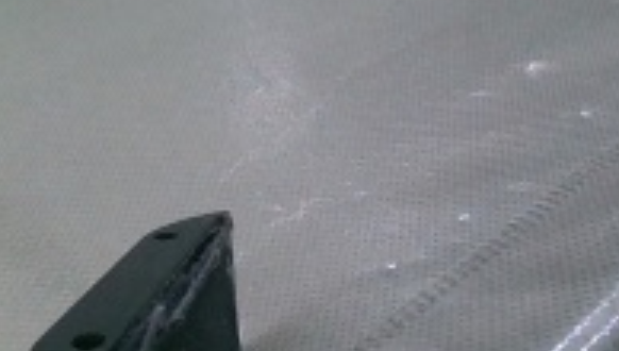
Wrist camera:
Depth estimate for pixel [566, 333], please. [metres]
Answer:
0.093 m
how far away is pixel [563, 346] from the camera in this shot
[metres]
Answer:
0.091 m
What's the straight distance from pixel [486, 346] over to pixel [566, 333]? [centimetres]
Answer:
1.2 cm
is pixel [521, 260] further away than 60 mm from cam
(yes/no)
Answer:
yes
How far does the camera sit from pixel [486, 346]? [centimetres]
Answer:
9.6 cm
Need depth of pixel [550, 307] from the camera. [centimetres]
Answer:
10.2 cm
